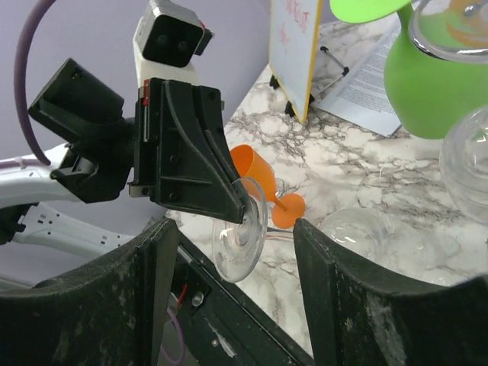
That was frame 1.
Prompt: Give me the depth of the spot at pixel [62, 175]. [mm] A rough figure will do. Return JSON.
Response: {"result_mm": 334}

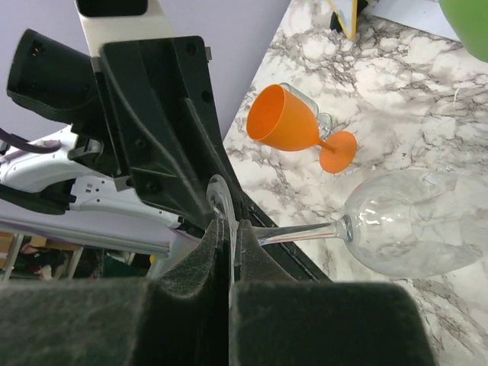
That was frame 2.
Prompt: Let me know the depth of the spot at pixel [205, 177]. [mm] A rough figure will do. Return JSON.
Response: {"result_mm": 183}

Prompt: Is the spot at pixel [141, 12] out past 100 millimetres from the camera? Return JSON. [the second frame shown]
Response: {"result": true}

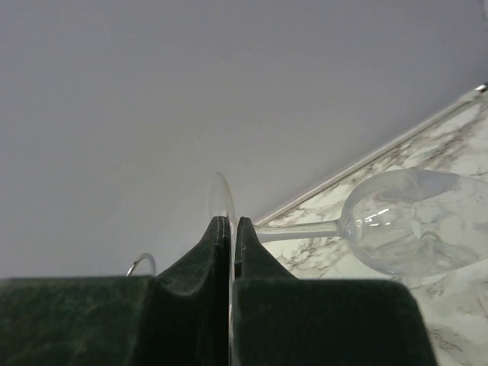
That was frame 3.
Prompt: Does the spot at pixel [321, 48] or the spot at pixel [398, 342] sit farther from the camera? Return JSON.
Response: {"result": "spot at pixel [321, 48]"}

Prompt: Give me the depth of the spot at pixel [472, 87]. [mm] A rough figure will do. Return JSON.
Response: {"result_mm": 466}

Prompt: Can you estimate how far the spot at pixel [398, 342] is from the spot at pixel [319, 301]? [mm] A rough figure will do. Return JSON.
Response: {"result_mm": 8}

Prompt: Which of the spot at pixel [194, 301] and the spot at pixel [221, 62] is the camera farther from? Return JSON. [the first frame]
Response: {"result": "spot at pixel [221, 62]"}

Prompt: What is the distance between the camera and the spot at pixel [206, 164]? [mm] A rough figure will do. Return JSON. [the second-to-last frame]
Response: {"result_mm": 180}

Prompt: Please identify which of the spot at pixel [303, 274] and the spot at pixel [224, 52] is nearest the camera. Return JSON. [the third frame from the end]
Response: {"result": "spot at pixel [303, 274]"}

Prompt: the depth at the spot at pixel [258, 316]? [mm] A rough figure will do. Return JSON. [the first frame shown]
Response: {"result_mm": 509}

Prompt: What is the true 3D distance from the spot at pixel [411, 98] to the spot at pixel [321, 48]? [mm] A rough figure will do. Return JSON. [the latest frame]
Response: {"result_mm": 184}

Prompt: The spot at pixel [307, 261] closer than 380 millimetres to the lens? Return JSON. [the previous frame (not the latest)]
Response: {"result": false}

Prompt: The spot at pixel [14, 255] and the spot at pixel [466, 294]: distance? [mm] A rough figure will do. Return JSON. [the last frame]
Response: {"result_mm": 864}

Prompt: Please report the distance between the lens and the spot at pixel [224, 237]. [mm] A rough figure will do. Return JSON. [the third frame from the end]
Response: {"result_mm": 217}

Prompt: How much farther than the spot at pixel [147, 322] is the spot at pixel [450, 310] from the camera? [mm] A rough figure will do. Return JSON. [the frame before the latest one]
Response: {"result_mm": 287}

